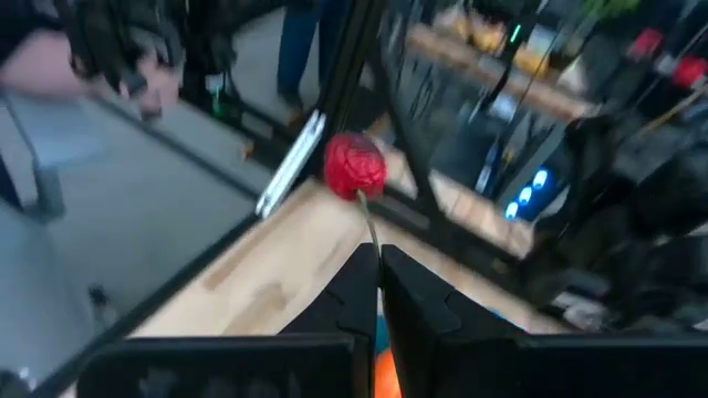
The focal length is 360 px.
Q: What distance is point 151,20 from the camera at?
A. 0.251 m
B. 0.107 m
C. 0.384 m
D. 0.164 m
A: C
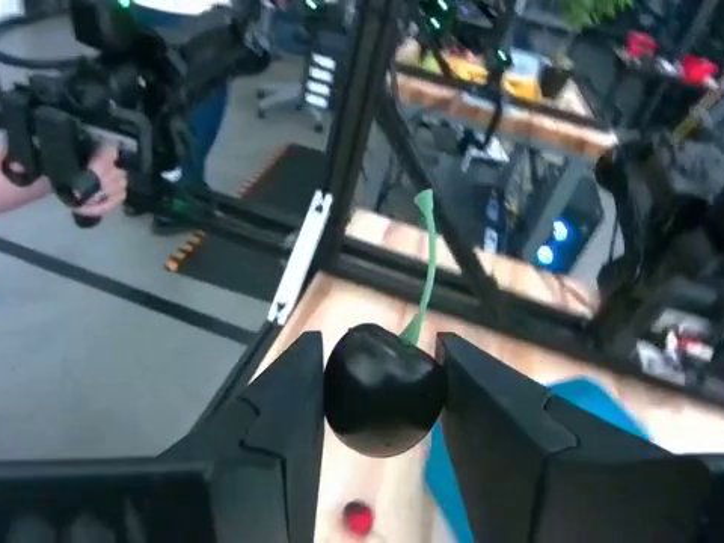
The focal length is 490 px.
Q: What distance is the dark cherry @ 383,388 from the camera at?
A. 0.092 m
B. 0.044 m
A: A
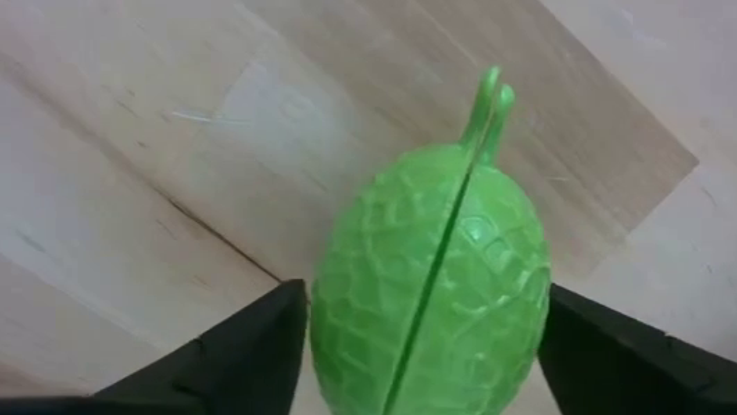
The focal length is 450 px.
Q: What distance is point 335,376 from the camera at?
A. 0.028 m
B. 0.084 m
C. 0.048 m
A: B
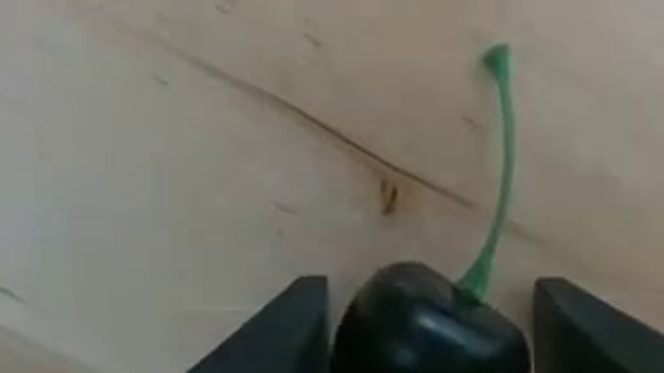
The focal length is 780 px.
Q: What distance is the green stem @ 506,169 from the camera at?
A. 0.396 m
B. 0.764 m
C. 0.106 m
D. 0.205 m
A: C
